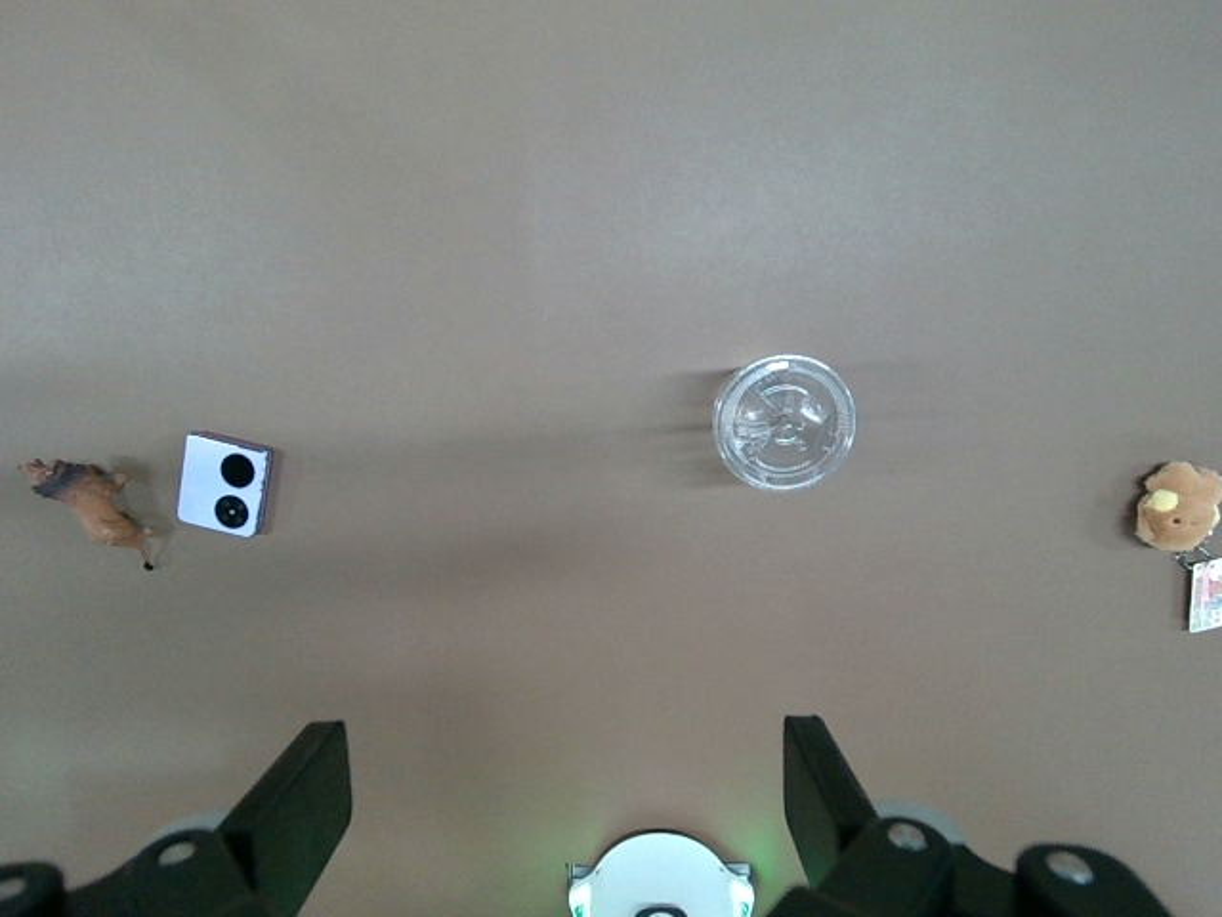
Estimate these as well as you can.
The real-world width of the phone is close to 8.3 centimeters.
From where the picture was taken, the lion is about 65.7 centimeters away.
